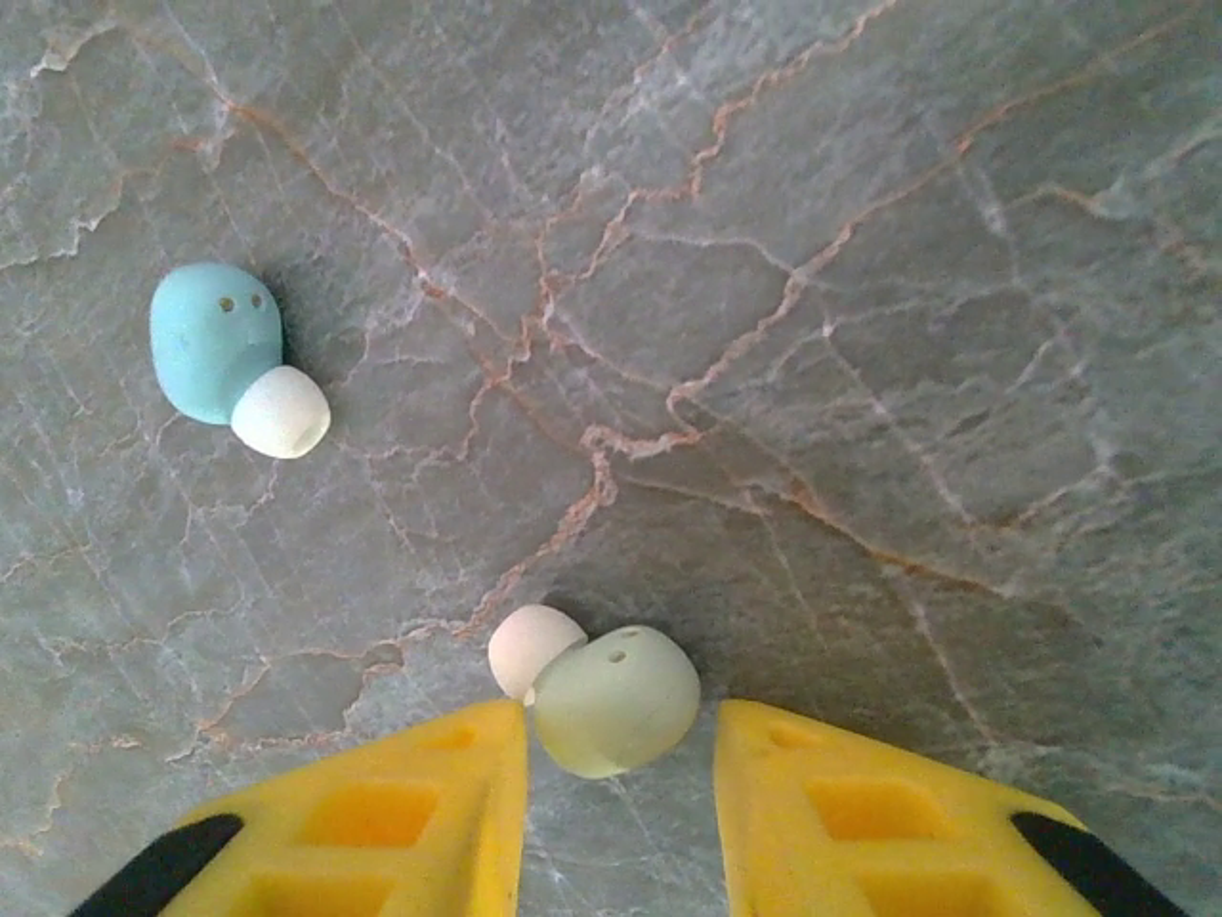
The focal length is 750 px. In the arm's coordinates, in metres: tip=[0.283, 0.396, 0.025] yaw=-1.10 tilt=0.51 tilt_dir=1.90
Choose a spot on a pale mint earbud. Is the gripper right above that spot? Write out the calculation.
Pale mint earbud: pixel (615, 702)
Where the gripper would land: (621, 733)
Offset right in the image ≈ 0.001 m
Offset up in the image ≈ 0.009 m
Image right, in the arm's axes = (cos(yaw), sin(yaw)) = (cos(-1.10), sin(-1.10)) = (0.454, -0.891)
Image up, in the arm's axes = (-sin(yaw), cos(yaw)) = (0.891, 0.454)
Move = offset right * image right + offset up * image up = 0.001 * (0.454, -0.891) + 0.009 * (0.891, 0.454) = (0.008, 0.003) m
Goal = tip + move = (0.283, 0.396) + (0.008, 0.003) = (0.291, 0.399) m
Distance to move = sqrt(0.008^2 + 0.003^2) = 0.009 m
Lined up (within 0.02 m)? 0.009 < 0.02, so yes
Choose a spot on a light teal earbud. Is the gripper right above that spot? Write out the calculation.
Light teal earbud: pixel (210, 341)
Where the gripper would land: (621, 733)
Offset right in the image ≈ -0.054 m
Offset up in the image ≈ 0.046 m
Image right, in the arm's axes = (cos(yaw), sin(yaw)) = (cos(-1.10), sin(-1.10)) = (0.454, -0.891)
Image up, in the arm's axes = (-sin(yaw), cos(yaw)) = (0.891, 0.454)
Move = offset right * image right + offset up * image up = -0.054 * (0.454, -0.891) + 0.046 * (0.891, 0.454) = (0.016, 0.069) m
Goal = tip + move = (0.283, 0.396) + (0.016, 0.069) = (0.299, 0.465) m
Distance to move = sqrt(0.016^2 + 0.069^2) = 0.071 m
Lined up (within 0.02 m)? 0.071 >= 0.02, so no
